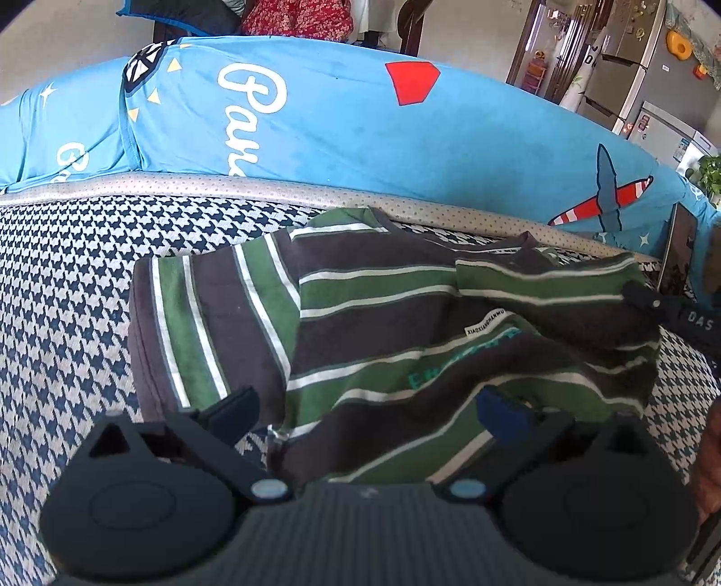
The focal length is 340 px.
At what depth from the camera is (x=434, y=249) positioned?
0.314 metres

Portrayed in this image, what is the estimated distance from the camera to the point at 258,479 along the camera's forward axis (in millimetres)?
61

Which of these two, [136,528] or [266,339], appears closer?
[136,528]

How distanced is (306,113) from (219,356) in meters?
0.265

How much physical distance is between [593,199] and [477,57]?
351.3 cm

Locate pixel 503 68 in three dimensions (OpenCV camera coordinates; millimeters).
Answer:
(1453, -2610, 2702)

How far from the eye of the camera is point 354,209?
0.318m

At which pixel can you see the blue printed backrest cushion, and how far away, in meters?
(316,117), 0.317 meters

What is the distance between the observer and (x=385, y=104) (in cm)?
31.2

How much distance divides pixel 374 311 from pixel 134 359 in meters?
0.189

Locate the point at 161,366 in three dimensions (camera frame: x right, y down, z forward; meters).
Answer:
(-0.147, 0.039, 0.204)

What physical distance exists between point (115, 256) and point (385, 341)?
0.894 feet

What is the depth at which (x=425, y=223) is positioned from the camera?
358 millimetres

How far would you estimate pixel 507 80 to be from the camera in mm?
2811

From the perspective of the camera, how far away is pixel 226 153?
1.085ft

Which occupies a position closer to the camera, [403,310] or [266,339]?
[266,339]

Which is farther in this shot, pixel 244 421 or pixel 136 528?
pixel 244 421

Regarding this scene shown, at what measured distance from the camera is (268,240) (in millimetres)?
290
